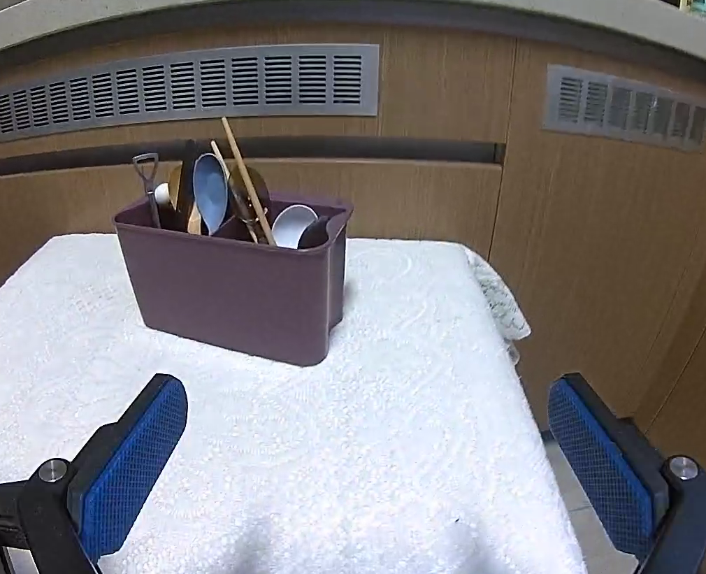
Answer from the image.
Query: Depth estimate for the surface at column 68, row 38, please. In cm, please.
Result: about 37.6 cm
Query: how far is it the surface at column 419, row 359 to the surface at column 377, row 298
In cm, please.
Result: about 8.8 cm
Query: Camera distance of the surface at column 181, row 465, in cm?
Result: about 24.8 cm
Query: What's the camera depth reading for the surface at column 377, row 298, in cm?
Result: about 41.0 cm
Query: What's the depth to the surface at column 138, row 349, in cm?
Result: about 33.6 cm
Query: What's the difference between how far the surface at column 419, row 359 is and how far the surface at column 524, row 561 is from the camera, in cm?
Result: about 14.8 cm
